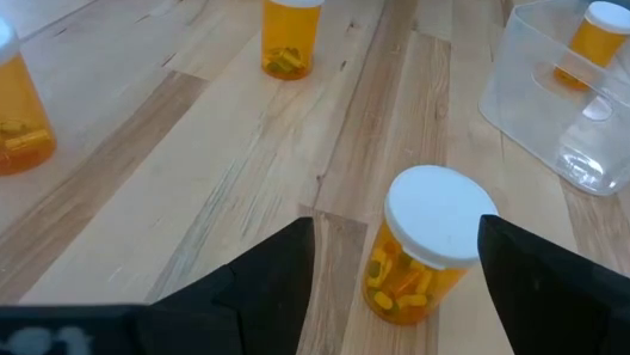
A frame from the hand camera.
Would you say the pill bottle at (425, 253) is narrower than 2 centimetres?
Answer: No
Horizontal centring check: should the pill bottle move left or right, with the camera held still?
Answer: Left
